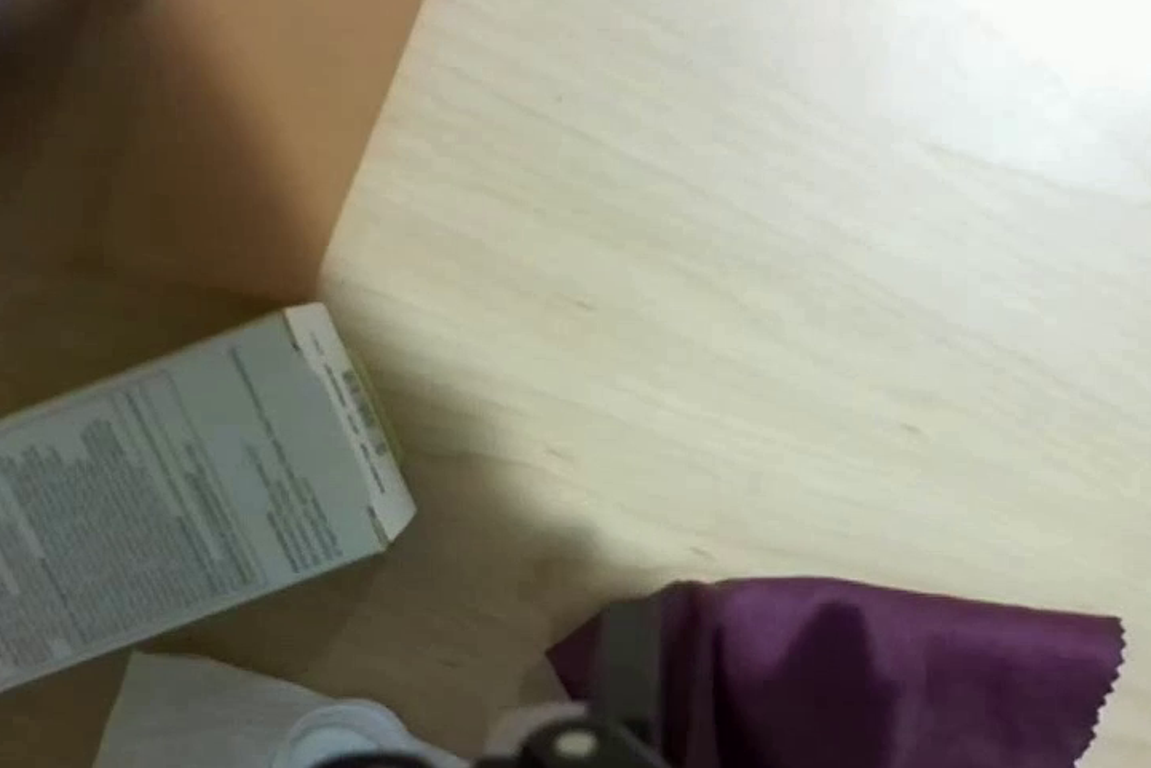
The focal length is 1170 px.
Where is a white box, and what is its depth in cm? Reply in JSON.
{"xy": [98, 526], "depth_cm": 23.3}
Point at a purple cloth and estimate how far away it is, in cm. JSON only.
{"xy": [950, 722], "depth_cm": 27.7}
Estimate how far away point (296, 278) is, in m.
0.24
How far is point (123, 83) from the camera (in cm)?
18.8
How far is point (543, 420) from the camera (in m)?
0.27
